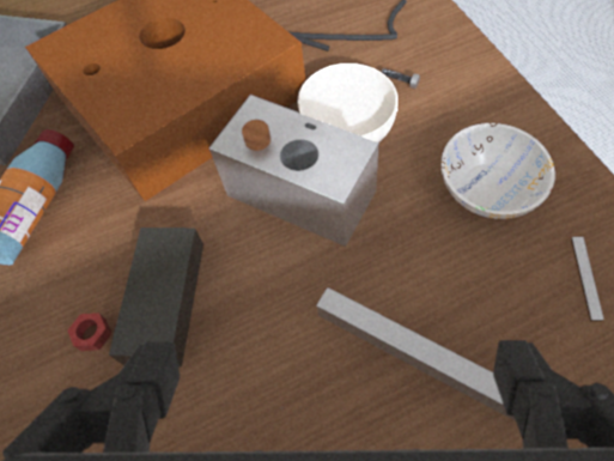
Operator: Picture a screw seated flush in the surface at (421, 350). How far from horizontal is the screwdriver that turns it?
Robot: 90 deg
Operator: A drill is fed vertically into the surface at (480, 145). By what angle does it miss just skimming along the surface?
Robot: 40 deg
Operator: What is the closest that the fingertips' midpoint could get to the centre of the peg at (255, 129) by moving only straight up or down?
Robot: 238mm
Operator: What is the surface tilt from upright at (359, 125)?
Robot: 90 deg
